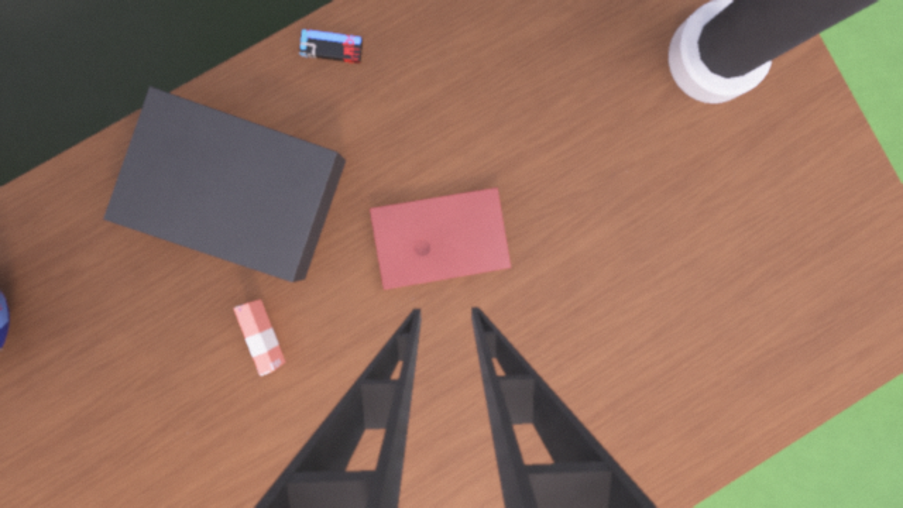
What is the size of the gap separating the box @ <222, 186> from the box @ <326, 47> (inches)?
3 in

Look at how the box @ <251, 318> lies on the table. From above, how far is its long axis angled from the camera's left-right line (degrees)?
69°

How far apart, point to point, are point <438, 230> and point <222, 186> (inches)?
7 in

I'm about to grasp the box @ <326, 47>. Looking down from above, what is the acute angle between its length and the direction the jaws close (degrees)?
8°

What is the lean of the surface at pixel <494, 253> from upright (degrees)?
90°

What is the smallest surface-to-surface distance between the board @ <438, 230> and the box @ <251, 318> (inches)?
4 in

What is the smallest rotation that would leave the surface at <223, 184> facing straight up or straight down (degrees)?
0°

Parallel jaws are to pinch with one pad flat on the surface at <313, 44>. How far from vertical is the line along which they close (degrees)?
0°

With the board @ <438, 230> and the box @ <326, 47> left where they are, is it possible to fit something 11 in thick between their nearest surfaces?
no

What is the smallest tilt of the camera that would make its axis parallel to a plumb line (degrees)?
2°

